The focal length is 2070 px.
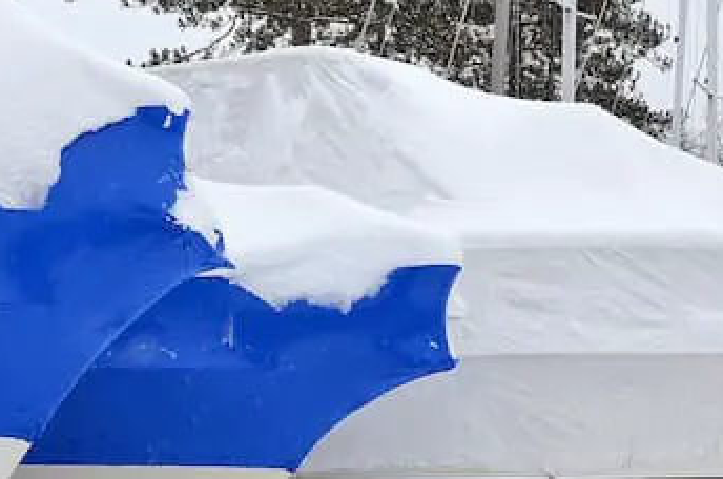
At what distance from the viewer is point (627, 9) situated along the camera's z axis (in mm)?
37852

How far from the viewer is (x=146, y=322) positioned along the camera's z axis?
979 centimetres

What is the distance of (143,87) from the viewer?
7.89 m

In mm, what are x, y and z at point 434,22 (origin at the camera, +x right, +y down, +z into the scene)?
(1239, -3729, 35520)

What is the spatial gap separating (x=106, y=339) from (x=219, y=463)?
8.28 ft

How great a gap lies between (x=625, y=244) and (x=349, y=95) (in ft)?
7.13

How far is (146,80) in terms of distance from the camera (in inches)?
313

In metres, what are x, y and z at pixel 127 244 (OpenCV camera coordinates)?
(-0.89, 0.02, 7.78)

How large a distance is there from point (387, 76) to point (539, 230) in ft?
6.02

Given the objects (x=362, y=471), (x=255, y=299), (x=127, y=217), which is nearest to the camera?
(x=127, y=217)

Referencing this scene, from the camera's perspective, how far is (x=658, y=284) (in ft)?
38.5

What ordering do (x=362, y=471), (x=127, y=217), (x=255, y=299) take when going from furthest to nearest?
(x=362, y=471) > (x=255, y=299) > (x=127, y=217)

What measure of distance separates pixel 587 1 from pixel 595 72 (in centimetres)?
128

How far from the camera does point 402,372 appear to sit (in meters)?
10.1

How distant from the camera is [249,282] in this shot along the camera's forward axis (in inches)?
397

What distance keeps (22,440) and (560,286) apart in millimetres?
4762

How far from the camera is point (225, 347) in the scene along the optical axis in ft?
32.5

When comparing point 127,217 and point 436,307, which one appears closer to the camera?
point 127,217

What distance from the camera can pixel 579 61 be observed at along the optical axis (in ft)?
112

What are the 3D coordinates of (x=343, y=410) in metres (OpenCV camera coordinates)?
(-0.09, 0.84, 10.18)

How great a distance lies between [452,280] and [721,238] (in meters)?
2.14

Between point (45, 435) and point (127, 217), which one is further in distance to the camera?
point (45, 435)
